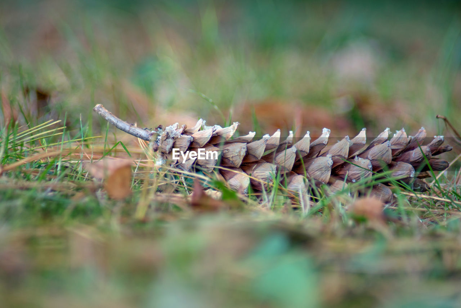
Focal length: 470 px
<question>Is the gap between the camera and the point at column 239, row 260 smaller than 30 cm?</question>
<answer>yes</answer>
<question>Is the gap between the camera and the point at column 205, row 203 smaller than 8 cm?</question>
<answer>no</answer>
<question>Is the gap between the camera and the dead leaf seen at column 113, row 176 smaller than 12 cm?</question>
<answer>no</answer>
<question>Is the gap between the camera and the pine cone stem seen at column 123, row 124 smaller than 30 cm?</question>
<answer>yes</answer>
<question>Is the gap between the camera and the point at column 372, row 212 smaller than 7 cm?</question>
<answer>no</answer>
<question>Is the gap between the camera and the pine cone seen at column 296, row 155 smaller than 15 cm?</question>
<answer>no</answer>
